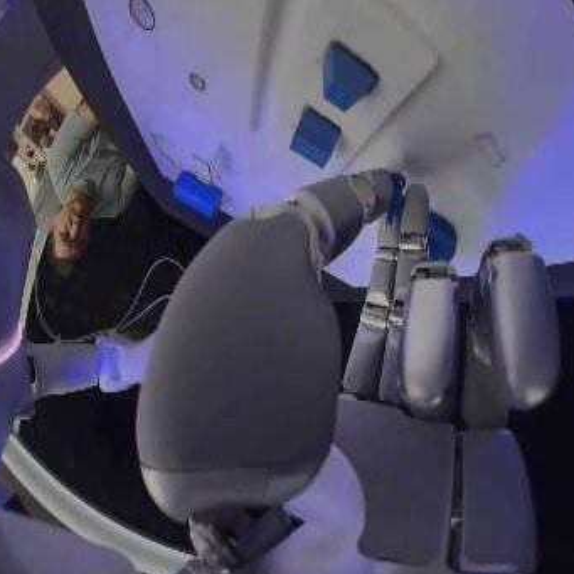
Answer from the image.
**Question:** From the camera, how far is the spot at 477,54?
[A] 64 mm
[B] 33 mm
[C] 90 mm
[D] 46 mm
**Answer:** [D]

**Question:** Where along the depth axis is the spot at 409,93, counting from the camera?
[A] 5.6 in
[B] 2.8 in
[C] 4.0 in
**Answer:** [B]

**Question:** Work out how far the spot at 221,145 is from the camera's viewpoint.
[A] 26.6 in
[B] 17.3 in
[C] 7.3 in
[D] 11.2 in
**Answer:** [C]

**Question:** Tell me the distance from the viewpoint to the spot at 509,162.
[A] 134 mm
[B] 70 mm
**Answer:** [B]

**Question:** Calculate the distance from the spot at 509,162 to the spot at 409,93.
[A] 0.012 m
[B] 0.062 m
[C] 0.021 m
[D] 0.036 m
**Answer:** [B]

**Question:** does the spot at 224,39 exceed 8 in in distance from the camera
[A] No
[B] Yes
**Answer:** [A]

